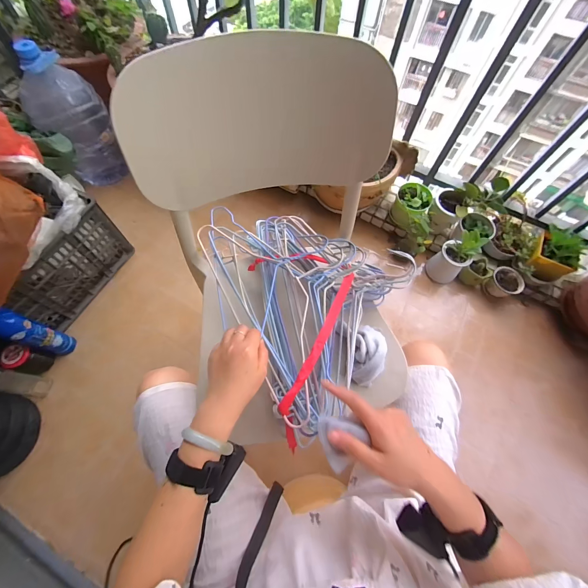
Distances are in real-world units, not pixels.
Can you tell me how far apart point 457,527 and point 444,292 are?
0.843 metres

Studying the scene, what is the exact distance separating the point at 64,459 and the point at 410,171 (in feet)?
4.371

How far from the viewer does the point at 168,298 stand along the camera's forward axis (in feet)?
3.232

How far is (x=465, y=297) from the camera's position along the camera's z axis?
1011 millimetres

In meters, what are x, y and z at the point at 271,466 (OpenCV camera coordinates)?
(-0.061, 0.472, 0.778)

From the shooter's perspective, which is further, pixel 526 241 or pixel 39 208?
pixel 526 241

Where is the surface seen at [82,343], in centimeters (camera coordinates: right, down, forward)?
(-66.1, 15.5, 89.1)

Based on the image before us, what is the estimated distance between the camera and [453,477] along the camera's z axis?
0.323 metres

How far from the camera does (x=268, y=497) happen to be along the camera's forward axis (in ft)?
1.593

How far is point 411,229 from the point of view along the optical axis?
951 millimetres

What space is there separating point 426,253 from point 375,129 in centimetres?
74.7

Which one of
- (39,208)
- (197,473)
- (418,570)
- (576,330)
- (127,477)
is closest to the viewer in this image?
(197,473)

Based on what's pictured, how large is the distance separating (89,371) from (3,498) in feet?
1.070

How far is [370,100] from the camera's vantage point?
0.382 m

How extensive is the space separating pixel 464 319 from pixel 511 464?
439 millimetres

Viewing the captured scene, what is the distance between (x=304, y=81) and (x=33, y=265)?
0.800 meters

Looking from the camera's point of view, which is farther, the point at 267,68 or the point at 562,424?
the point at 562,424

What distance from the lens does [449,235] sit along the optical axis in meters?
1.040

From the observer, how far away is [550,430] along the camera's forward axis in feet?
2.906

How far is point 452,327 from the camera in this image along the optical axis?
97.9 cm

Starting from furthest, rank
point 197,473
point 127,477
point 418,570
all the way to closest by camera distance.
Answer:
point 127,477 > point 418,570 > point 197,473

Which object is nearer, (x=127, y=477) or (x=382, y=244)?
(x=127, y=477)

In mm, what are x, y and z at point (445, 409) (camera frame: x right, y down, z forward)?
(269, 206, 506)
